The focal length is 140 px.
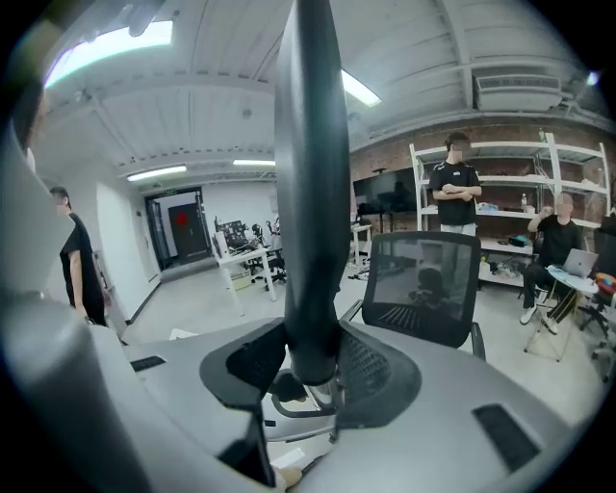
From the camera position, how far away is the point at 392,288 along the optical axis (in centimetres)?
63.8

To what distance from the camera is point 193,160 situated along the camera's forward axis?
252.4cm

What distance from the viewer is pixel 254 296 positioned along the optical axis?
233.1 centimetres

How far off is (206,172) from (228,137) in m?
1.790

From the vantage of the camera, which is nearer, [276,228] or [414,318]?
[414,318]

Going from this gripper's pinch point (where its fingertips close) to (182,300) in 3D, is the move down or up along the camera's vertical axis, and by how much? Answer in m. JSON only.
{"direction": "down", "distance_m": 1.001}

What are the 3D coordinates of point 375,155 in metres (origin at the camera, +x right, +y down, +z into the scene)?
(1.470, -2.139, 2.813)

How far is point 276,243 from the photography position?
8.109 ft

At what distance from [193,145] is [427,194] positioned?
480.8 centimetres

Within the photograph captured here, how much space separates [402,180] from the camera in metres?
2.176

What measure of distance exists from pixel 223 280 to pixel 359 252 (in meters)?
3.408

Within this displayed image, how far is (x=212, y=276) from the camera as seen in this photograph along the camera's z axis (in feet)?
11.506

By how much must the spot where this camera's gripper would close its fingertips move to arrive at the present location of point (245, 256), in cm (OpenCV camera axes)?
(-80.3, 3.2, 162.0)

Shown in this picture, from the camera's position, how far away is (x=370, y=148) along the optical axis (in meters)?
2.871

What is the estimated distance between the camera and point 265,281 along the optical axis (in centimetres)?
280.2

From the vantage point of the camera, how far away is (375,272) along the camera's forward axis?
2.283 feet

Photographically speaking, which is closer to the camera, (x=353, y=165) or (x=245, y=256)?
(x=245, y=256)

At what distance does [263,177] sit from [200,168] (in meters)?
2.218

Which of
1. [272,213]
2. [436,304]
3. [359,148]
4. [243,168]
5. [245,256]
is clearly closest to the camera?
[436,304]

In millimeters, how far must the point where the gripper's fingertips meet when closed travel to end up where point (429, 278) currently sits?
681

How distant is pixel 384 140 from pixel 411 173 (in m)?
1.238

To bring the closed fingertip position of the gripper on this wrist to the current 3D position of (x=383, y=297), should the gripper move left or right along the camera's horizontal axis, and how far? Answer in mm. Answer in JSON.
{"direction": "right", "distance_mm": 362}

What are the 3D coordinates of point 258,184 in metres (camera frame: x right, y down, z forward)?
(-2.061, -2.567, 5.263)

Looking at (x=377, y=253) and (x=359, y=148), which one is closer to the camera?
(x=377, y=253)

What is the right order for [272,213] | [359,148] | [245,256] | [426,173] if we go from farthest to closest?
[272,213] → [359,148] → [426,173] → [245,256]

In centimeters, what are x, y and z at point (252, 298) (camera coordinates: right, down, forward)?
(-97.0, 80.3, 226.9)

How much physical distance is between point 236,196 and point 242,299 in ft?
13.853
